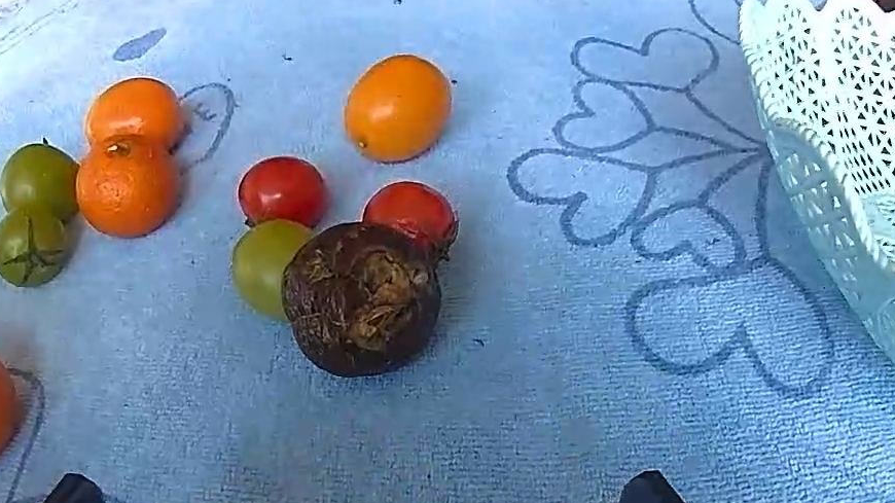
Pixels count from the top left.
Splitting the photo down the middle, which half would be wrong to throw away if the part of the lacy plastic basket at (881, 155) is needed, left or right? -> Right.
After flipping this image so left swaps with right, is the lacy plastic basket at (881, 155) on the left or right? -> Left.
